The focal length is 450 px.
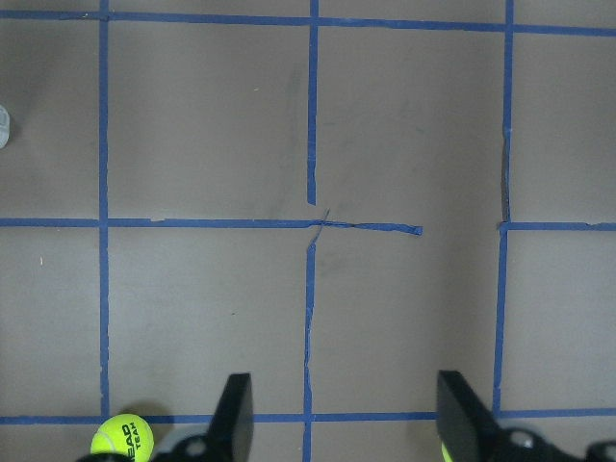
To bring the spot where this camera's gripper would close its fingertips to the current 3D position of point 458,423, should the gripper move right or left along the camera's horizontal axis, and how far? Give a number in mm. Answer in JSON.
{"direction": "right", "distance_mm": 31}

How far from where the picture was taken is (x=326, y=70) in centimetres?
53.0

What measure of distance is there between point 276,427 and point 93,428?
22.1cm

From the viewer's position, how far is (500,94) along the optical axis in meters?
0.54

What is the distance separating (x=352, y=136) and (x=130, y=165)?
0.26 m

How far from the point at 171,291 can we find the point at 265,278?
0.11 m

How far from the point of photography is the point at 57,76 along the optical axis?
0.51 meters

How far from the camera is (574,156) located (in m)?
0.55

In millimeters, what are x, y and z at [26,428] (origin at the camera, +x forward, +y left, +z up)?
(534, 340, -236)

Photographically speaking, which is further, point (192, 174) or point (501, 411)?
point (501, 411)

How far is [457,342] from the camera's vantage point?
1.830 ft

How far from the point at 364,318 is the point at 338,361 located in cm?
6.2

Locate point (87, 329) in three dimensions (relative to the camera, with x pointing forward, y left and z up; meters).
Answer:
(0.531, 0.264, -0.115)

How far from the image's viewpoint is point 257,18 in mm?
522

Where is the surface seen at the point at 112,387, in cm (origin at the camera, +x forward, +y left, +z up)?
(53.7, 23.7, -18.6)

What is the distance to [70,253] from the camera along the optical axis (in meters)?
0.53

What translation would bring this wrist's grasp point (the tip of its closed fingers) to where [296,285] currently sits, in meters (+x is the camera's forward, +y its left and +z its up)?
(0.382, 0.027, -0.006)

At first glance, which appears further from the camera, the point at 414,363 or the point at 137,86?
the point at 414,363

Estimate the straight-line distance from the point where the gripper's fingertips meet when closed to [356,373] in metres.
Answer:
0.41

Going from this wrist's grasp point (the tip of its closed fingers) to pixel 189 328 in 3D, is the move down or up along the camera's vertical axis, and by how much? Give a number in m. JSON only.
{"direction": "down", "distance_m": 0.058}

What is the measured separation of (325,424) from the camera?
554mm

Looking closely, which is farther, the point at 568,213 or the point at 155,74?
the point at 568,213

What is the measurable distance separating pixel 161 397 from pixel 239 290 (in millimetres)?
161

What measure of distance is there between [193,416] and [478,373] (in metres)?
0.36

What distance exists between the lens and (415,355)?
556mm
